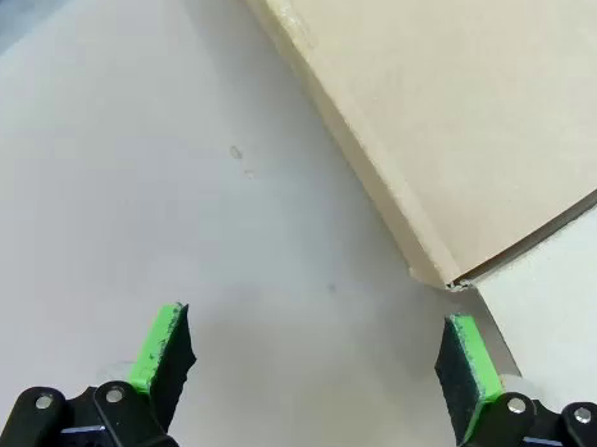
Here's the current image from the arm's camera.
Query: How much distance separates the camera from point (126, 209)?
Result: I'd say 26.4 centimeters.
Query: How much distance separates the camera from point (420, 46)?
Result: I'd say 17.5 centimeters.
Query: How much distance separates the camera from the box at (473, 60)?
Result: I'd say 17.1 centimeters.
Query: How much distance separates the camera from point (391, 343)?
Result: I'd say 24.0 centimeters.
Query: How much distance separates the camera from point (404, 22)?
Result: I'd say 17.6 centimeters.
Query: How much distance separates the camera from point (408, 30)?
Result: I'd say 17.6 centimeters.
